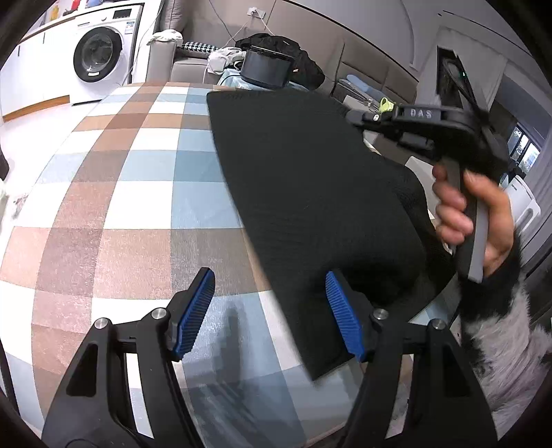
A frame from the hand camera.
Q1. Estimate how far the surface at column 408, row 375 lies from the checkered desk at pixel column 138, row 207 in the physical scene.
A1. 314 mm

Q2. Find the distance between the checkered desk at pixel column 138, row 207 and the camera.
A2. 177 mm

Q3. Compute the norm of the vector from the surface at column 147, row 208 to the surface at column 346, row 48.
A3. 3567 mm

Q4. If you stretched a string from the surface at column 224, row 346 straight to the surface at column 220, row 325, how long would it be?
A4. 16 mm

Q5. How far is the surface at column 142, row 308 from the surface at column 212, row 330?
A5. 53 mm

Q6. What's the z-distance of the surface at column 220, row 325 from the camera?
A6. 134 mm

Q7. camera to the surface at column 142, row 308 distance pls
A7. 121 mm

